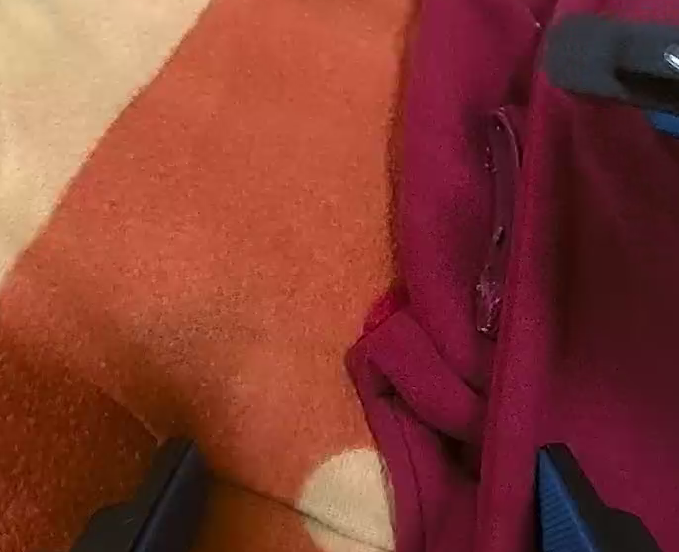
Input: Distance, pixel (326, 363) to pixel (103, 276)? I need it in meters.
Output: 0.052 meters.
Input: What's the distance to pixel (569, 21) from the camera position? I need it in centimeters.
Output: 12.4 centimeters.
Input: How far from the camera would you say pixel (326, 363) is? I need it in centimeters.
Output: 13.6 centimeters.
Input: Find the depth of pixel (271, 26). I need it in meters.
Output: 0.168 meters.
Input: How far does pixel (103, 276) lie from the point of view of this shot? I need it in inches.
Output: 4.7 inches.
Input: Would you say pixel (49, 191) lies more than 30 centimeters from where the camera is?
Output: No.
